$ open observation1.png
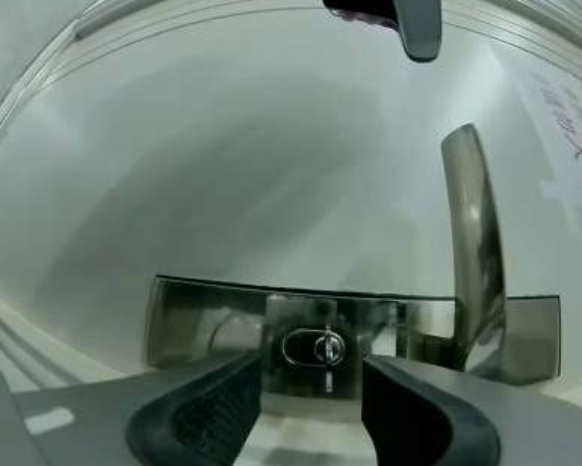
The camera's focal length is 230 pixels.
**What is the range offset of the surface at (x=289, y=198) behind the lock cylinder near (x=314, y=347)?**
Approx. 1.8 inches.

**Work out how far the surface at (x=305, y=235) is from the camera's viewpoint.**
Approx. 6.5 inches.

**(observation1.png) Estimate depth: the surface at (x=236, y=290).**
Approx. 6.0 inches.

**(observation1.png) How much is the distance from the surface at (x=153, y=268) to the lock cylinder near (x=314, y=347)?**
Approx. 5.4 inches.

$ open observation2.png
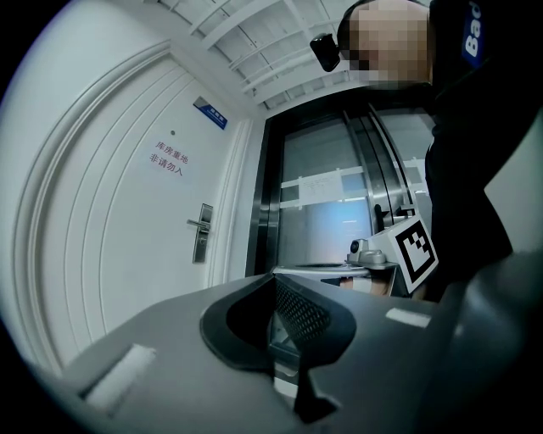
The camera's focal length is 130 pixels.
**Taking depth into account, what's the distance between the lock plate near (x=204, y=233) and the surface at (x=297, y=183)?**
Approx. 31.3 inches.

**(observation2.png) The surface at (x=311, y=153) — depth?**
Approx. 41.8 inches.

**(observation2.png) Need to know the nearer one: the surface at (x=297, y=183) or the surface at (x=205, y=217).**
The surface at (x=205, y=217).

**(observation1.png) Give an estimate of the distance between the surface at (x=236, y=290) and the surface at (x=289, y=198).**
Approx. 3.1 inches.

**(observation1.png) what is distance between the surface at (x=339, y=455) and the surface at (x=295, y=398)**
Approx. 1.7 inches.

